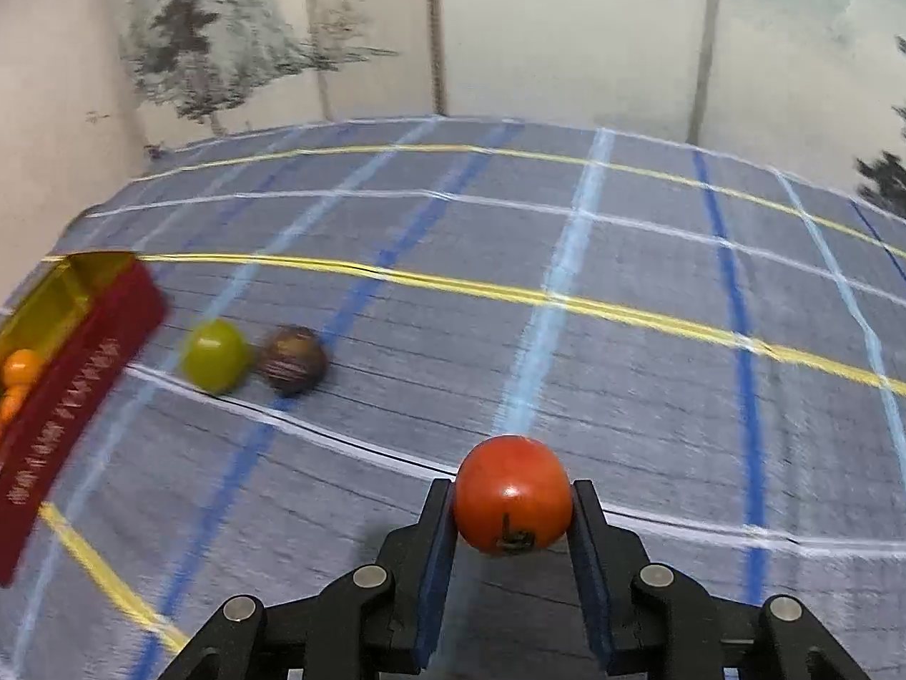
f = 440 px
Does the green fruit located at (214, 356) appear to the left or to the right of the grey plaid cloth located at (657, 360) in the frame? Left
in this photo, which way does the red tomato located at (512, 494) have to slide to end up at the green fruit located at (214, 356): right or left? Left
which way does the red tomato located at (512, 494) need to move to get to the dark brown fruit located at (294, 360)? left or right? Left
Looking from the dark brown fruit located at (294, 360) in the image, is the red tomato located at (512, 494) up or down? Down
